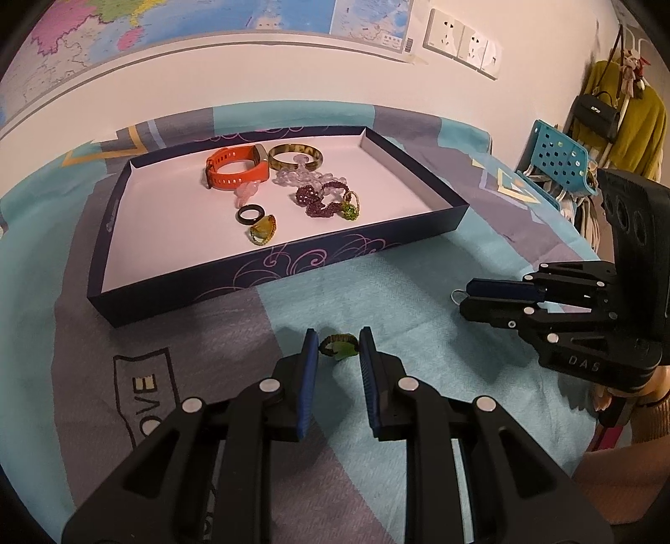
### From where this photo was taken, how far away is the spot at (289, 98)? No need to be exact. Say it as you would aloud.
Thirty-one centimetres.

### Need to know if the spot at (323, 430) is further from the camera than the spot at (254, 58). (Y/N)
N.

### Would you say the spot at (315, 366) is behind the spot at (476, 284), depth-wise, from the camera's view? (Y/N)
N.

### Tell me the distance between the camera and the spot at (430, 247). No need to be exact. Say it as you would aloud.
Twenty-one centimetres.

